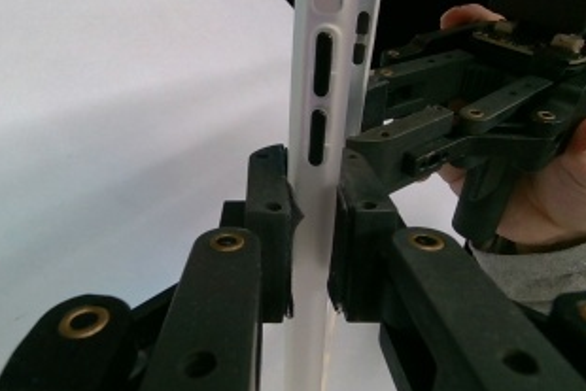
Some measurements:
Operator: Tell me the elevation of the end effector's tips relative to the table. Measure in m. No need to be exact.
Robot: approximately 0.14 m
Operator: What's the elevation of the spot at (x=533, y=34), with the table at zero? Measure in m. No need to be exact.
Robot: approximately 0.19 m
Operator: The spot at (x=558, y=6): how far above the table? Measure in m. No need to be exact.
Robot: approximately 0.20 m
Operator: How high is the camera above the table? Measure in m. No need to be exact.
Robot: approximately 0.20 m
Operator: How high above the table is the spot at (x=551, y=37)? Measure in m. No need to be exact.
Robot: approximately 0.19 m
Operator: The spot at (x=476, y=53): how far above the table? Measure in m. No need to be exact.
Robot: approximately 0.17 m
